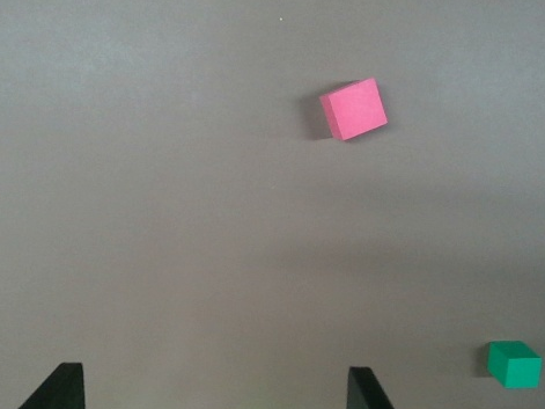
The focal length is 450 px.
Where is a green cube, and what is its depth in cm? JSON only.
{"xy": [514, 363], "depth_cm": 65.1}
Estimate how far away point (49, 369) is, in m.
0.700
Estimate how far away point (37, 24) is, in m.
0.579
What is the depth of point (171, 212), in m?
0.641
